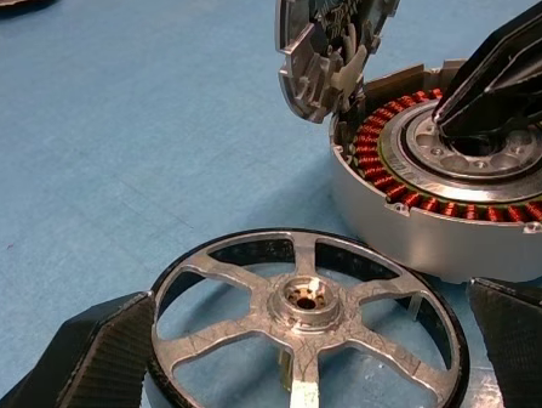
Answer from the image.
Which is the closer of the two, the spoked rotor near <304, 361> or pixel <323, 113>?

spoked rotor near <304, 361>

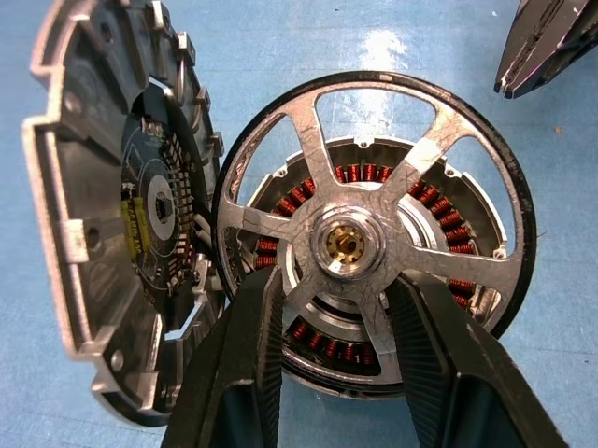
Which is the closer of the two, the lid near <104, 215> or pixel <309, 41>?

lid near <104, 215>

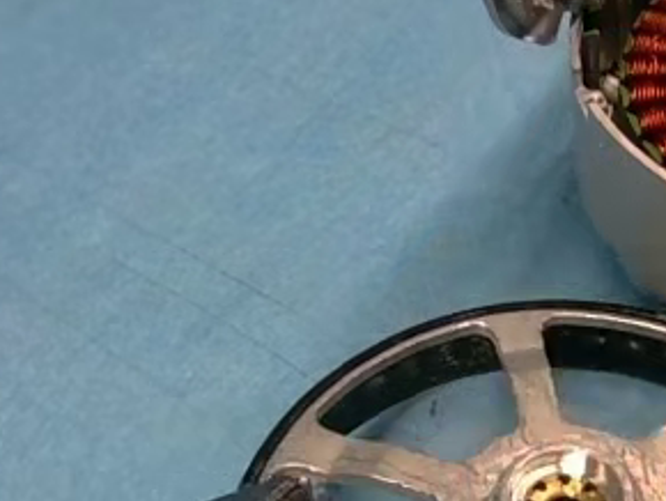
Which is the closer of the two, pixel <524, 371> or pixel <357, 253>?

pixel <524, 371>

